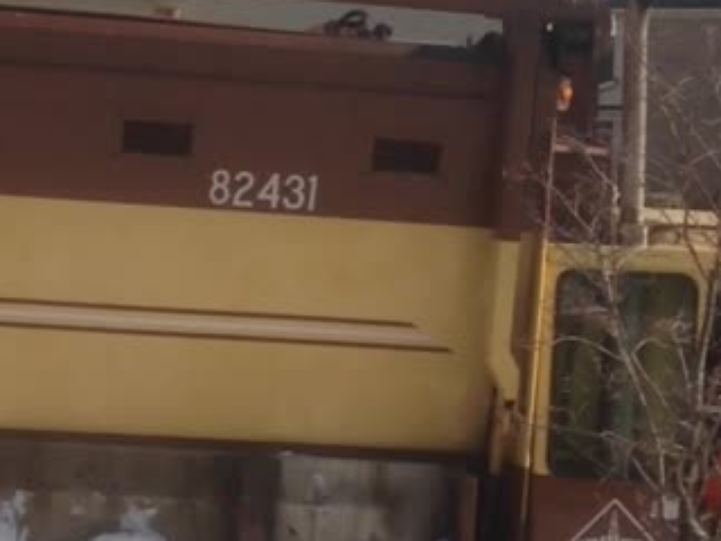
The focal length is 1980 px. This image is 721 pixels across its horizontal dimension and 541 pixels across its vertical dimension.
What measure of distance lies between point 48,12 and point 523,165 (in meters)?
1.62

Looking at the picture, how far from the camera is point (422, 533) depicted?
660 cm

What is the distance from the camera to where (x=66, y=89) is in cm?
638

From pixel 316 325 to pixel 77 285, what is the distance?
779 millimetres

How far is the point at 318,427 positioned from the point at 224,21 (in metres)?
1.39

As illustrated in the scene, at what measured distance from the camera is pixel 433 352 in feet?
21.4

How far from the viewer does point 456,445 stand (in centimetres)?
658

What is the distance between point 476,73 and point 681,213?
2.77 feet

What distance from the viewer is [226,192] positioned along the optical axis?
6442mm

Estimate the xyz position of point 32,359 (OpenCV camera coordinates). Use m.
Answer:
(-1.05, 0.29, 6.43)

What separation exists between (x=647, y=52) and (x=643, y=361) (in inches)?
39.7

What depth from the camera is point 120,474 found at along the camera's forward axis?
652 centimetres

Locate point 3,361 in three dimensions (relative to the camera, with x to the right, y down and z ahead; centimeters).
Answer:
(-115, 29, 642)

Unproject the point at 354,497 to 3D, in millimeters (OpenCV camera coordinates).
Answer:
(-18, 747, 6566)

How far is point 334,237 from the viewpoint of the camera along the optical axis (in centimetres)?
648

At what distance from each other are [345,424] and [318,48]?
4.04ft

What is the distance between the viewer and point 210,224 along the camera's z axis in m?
6.45

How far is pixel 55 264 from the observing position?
21.0 feet
